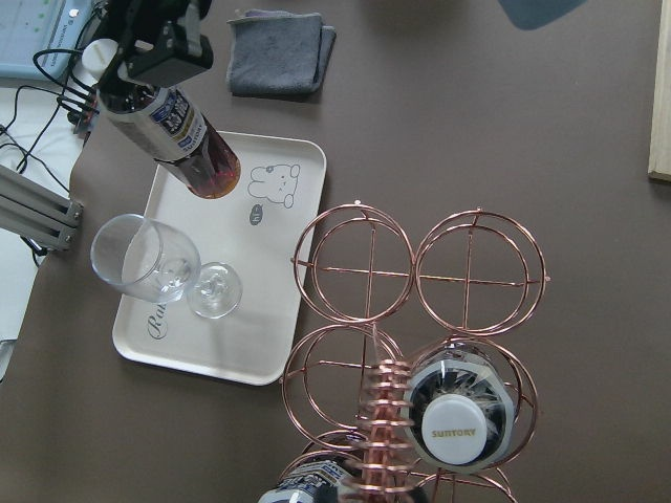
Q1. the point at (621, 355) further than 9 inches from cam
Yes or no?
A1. Yes.

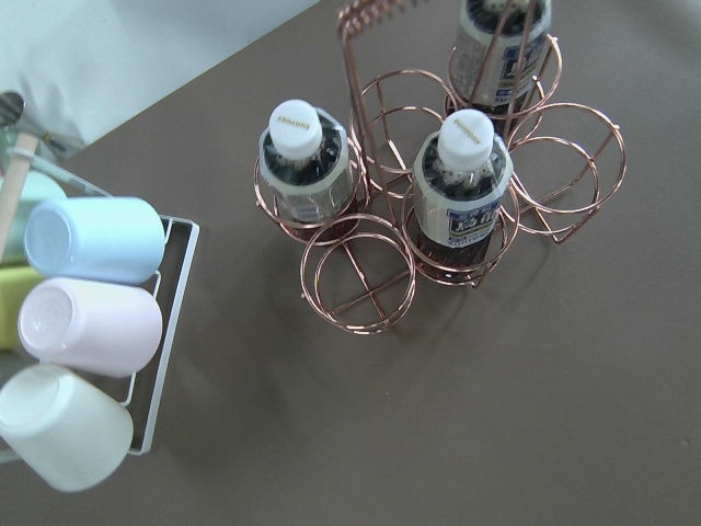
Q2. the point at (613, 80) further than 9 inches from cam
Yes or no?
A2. Yes.

